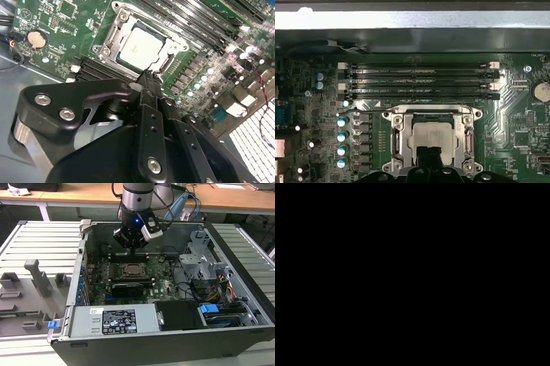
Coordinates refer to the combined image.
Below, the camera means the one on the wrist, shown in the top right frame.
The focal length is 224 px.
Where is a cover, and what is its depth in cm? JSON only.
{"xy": [398, 141], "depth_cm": 22.3}
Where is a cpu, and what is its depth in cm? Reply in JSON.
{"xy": [433, 134], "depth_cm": 22.0}
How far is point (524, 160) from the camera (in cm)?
22.6
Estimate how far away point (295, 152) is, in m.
0.228
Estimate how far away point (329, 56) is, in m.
0.233
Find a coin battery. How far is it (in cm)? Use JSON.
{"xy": [543, 92], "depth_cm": 22.2}
